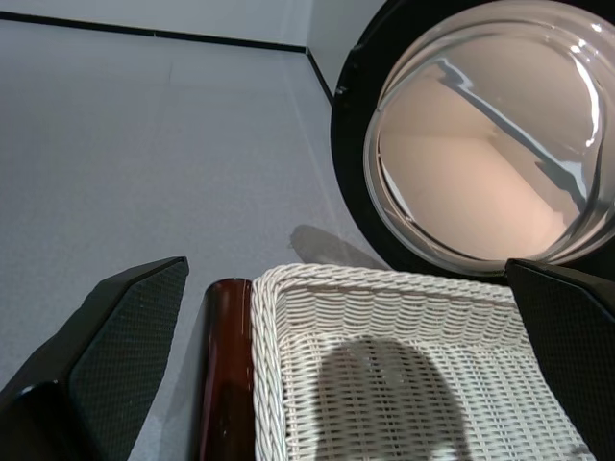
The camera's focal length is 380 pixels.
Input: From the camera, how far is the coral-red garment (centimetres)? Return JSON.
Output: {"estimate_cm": null}
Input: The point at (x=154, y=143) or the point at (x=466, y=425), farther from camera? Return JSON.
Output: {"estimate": "point at (x=154, y=143)"}
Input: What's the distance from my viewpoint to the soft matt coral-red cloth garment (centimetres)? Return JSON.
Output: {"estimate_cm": null}
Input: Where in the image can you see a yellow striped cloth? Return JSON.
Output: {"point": null}
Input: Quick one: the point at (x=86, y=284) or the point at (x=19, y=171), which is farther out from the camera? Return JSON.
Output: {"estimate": "point at (x=19, y=171)"}
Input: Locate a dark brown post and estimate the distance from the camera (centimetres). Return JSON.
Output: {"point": [224, 370], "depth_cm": 25.8}
